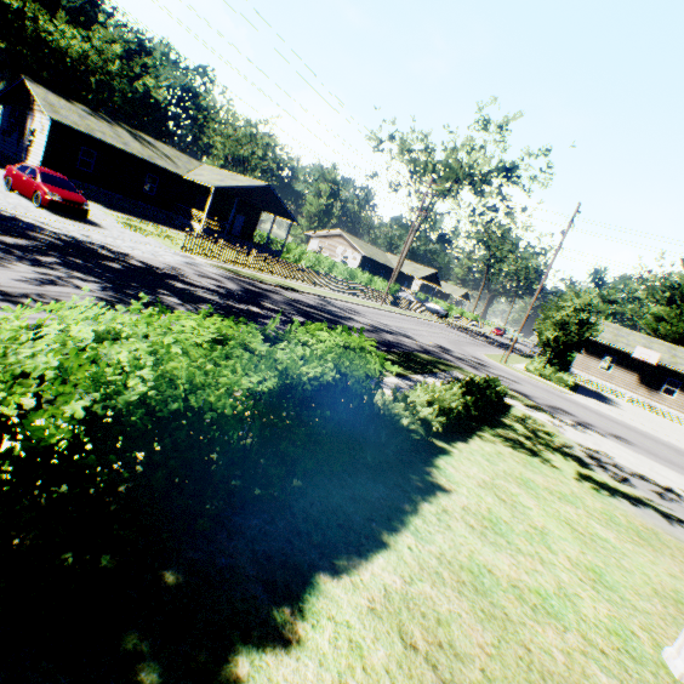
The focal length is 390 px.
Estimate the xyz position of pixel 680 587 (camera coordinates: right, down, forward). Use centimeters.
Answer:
(528, 381, 616)

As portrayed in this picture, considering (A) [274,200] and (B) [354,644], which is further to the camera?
(A) [274,200]

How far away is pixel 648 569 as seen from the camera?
20.7 feet

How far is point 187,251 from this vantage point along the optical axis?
2205 centimetres

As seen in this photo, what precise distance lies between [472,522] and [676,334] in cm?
5164

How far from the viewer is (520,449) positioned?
9923mm

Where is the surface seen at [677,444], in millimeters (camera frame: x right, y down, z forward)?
(18558, 5642, 21619)

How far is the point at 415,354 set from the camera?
17.0 metres

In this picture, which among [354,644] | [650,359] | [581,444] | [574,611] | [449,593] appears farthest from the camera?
[650,359]

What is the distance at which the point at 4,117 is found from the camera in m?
31.1

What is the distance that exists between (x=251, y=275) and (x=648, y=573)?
19.7m

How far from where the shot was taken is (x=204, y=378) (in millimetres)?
2906

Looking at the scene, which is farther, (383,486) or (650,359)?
(650,359)

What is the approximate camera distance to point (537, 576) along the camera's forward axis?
16.4ft

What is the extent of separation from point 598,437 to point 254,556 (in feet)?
51.7

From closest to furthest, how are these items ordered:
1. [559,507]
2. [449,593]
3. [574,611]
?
[449,593]
[574,611]
[559,507]

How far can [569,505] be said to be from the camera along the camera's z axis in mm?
7633

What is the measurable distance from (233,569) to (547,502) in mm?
6265

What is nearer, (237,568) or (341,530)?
(237,568)

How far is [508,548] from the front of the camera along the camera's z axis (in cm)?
536

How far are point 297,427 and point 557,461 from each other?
28.4 feet

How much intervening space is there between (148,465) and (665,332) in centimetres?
5519

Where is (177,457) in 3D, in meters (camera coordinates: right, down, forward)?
(-1.18, 0.83, 2.83)
